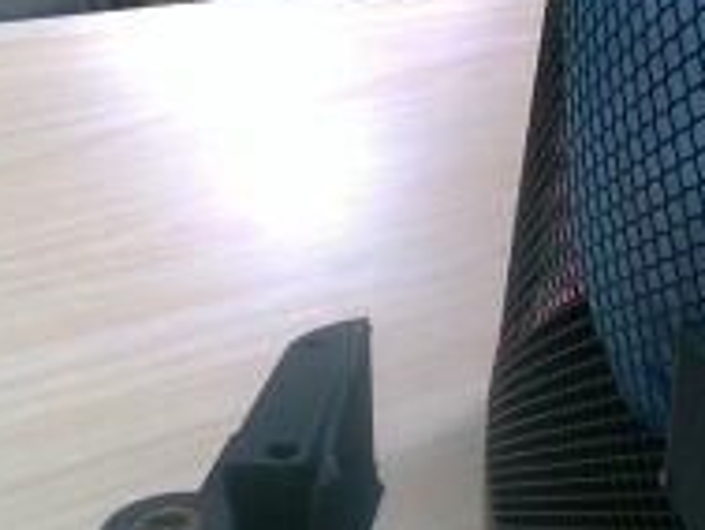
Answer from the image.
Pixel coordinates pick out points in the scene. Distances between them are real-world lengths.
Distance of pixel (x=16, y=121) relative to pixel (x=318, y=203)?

Approx. 134 mm.

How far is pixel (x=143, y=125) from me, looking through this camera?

Approx. 363 mm.

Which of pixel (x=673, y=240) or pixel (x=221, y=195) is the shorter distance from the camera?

Pixel (x=673, y=240).

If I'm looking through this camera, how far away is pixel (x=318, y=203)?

Approx. 328 mm.

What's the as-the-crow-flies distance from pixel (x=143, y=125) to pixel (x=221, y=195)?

Approx. 60 mm.

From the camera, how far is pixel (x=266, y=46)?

Approx. 423 mm.

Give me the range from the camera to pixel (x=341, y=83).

Approx. 401 mm.

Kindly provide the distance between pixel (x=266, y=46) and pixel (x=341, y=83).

Approx. 49 mm.

